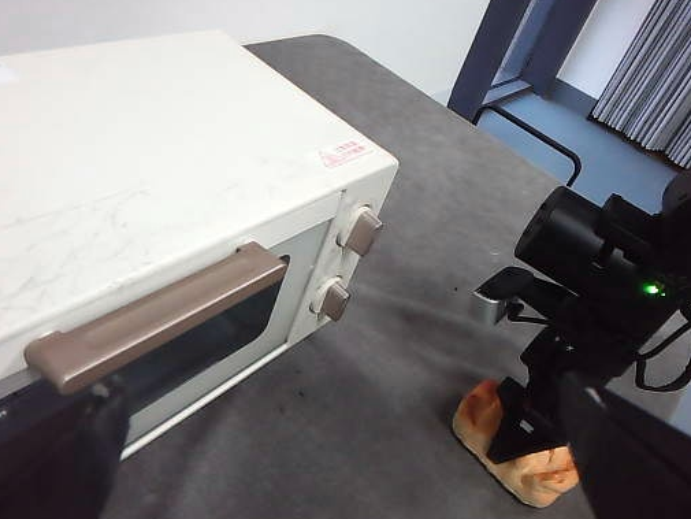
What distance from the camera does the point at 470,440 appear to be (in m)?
0.527

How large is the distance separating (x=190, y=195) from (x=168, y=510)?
0.724ft

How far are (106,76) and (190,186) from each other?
0.124m

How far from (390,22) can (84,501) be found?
132.5cm

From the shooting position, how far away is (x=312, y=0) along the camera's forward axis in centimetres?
106.9

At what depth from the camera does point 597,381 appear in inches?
17.24

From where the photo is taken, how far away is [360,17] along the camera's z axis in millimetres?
1212

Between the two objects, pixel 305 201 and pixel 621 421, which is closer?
pixel 621 421

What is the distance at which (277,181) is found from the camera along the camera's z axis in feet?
1.268

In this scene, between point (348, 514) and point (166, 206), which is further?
point (348, 514)

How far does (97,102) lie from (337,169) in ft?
0.517

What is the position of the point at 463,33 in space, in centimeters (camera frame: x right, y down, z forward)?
(30.7, -59.0, 161.0)

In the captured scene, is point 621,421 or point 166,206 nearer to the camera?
point 621,421

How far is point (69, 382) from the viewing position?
0.260 m

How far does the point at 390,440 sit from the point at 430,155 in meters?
0.510

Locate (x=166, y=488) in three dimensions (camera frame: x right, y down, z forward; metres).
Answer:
(-0.124, 0.158, 0.437)

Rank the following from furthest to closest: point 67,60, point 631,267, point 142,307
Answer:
point 67,60, point 631,267, point 142,307

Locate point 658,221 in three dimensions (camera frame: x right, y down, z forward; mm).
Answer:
(194, -24, 385)

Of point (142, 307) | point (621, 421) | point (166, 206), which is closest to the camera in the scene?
point (621, 421)

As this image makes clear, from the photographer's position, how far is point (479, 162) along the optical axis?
954 mm

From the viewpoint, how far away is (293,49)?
3.480ft

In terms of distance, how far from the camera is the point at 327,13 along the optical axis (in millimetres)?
1120

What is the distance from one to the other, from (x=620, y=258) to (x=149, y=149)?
0.298 meters
